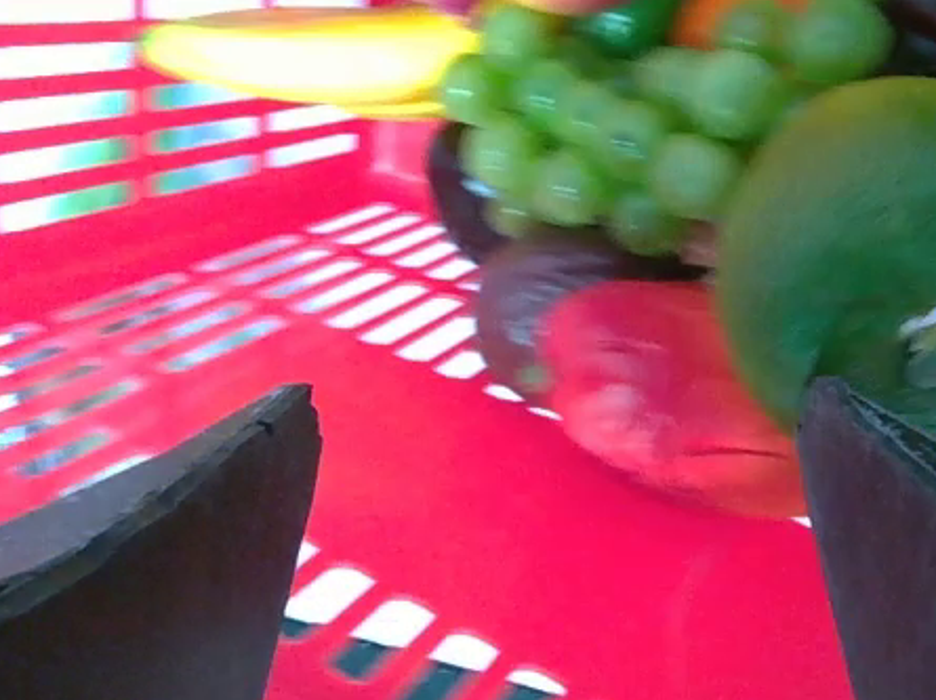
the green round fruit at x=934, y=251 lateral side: right
